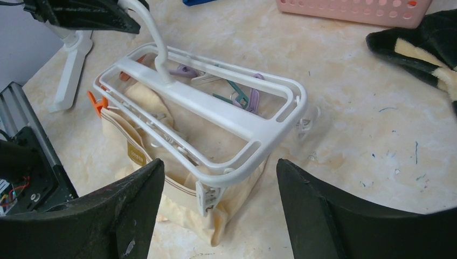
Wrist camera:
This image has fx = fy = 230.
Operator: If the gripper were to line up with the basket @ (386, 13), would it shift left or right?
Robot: The side of the gripper that the basket @ (386, 13) is on is the right.
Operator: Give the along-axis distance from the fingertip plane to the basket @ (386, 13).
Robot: For the fingertips to be even with the basket @ (386, 13), the arm must advance 21.2 cm.
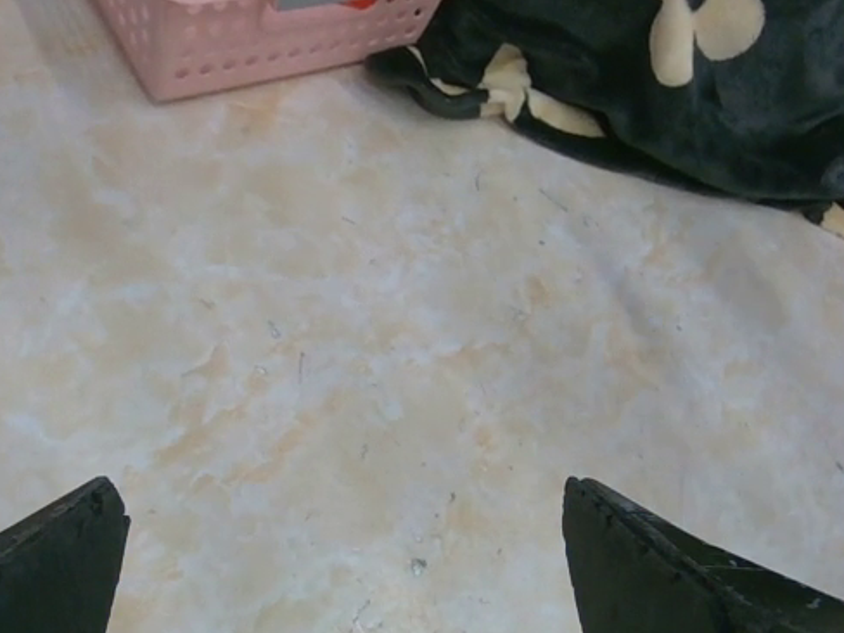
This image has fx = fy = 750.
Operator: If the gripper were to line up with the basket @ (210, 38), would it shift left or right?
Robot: The side of the gripper that the basket @ (210, 38) is on is the left.
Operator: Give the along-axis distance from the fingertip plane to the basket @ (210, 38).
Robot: For the fingertips to be even with the basket @ (210, 38), the arm must advance 32.4 cm.
